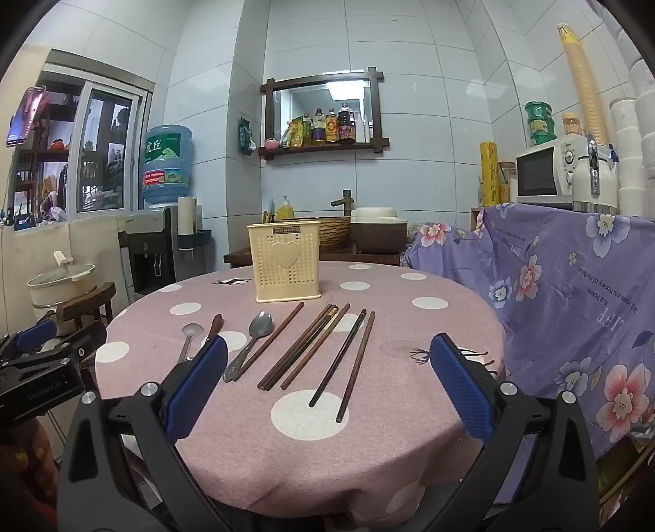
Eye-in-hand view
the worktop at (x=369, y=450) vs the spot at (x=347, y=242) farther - the spot at (x=347, y=242)
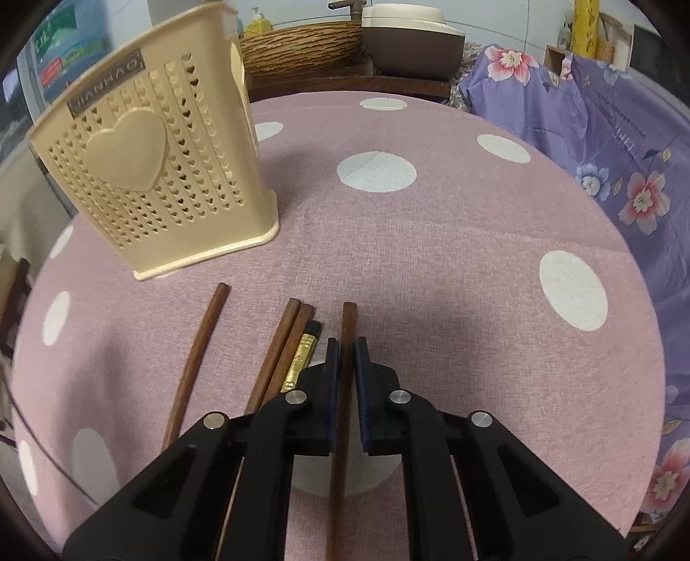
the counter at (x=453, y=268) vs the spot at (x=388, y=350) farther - the counter at (x=453, y=268)
